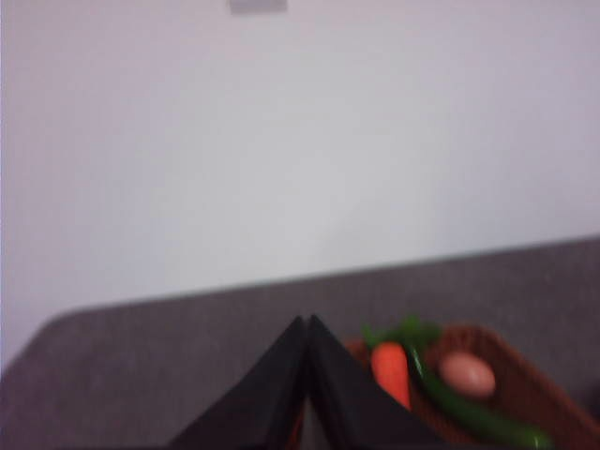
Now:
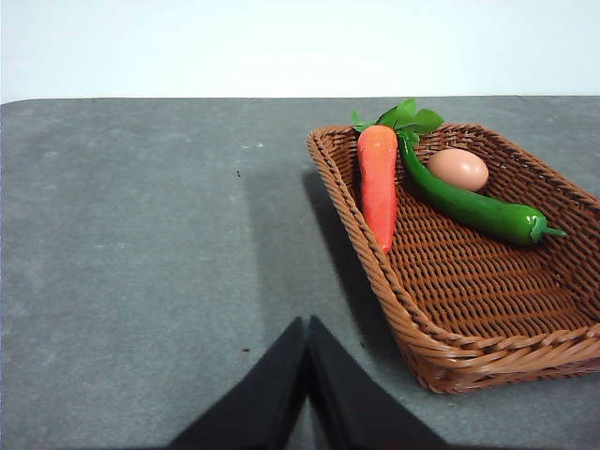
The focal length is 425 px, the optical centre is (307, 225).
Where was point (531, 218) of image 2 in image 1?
[539, 444]
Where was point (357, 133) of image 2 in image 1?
[369, 349]
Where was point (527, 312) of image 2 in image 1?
out of view
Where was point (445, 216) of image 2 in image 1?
[462, 431]
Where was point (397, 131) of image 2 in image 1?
[404, 344]
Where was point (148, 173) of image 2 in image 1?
[184, 396]
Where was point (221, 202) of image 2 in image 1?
hidden
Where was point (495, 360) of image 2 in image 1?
out of view
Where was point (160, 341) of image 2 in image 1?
out of view
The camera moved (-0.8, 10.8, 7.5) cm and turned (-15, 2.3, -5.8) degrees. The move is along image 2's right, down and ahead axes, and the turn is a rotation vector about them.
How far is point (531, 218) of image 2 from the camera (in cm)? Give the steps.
Same point in image 1: (539, 444)
Lens distortion: small
Corrected for the turn = (539, 444) rotated by (15, -2.3, 5.8) degrees = (481, 333)
Disparity in y = 333 − 218 = 115 px
Pixels from centre = 333 − 225 = 108 px
Depth = (focal length × move down − pixels from centre × move ahead) / disparity = (425 × 10.8 − 108 × 7.5) / 115 = (4590 − 810) / 115 = 3780 / 115 = 32.9 cm
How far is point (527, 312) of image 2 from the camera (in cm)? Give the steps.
Same point in image 1: out of view, so can't triangulate
Depth by eye ≈ 29.3 cm
